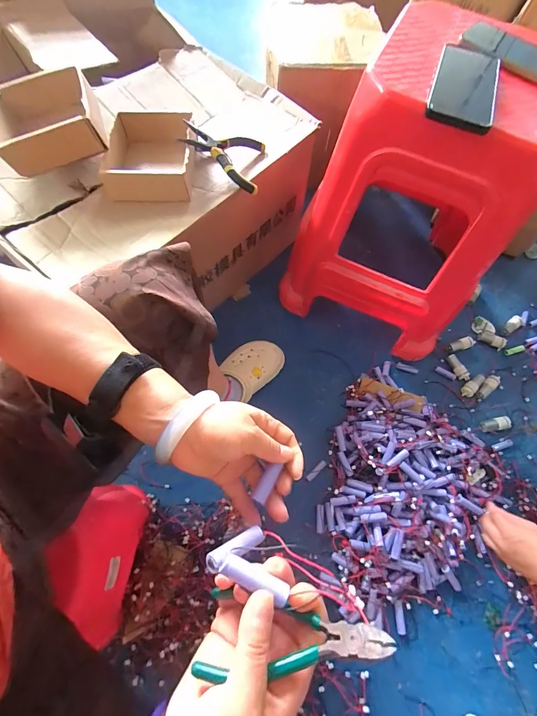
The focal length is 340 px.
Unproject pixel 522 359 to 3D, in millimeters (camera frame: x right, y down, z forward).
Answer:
(639, 1, 819)

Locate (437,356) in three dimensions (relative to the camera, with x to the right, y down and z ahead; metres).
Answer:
(0.413, -0.007, 0.807)

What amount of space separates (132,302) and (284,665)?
0.309m

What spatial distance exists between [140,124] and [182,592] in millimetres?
815

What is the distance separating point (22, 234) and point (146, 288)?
30.5cm

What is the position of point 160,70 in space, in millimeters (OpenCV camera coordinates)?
(-218, -583, 663)

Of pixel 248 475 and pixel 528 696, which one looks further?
pixel 528 696

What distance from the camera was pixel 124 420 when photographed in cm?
29.2

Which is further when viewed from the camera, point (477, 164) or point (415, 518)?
point (415, 518)

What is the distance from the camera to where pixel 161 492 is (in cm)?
69.2

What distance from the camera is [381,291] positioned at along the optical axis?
0.651 m

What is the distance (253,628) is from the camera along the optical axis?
22.7 cm

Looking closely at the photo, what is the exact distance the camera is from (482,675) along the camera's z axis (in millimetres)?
601

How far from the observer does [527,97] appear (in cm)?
40.5

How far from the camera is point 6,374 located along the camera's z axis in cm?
35.2

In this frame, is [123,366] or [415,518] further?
[415,518]

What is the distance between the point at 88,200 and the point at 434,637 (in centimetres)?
95.3

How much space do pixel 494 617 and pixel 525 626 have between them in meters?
0.057

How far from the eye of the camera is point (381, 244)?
0.899 metres

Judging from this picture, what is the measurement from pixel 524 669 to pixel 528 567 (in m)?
0.265

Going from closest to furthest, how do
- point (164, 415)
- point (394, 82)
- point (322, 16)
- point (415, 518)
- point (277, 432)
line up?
point (164, 415) → point (277, 432) → point (394, 82) → point (415, 518) → point (322, 16)

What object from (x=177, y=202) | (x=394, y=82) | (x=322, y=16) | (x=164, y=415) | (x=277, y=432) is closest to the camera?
(x=164, y=415)

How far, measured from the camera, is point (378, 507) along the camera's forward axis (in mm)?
644
